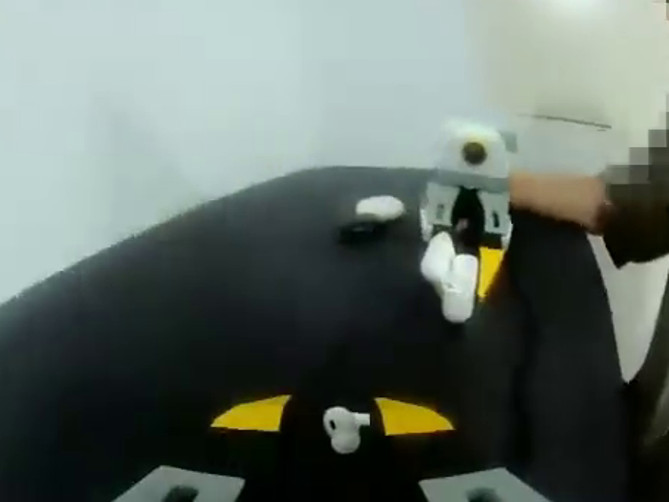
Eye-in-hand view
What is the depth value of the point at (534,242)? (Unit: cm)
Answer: 31 centimeters
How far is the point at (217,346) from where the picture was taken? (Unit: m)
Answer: 0.21 meters
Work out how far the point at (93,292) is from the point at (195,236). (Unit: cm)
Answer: 18 centimeters
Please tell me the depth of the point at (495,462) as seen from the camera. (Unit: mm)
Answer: 106 millimeters
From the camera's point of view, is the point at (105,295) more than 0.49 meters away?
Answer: No
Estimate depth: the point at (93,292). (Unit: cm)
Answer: 30 centimeters
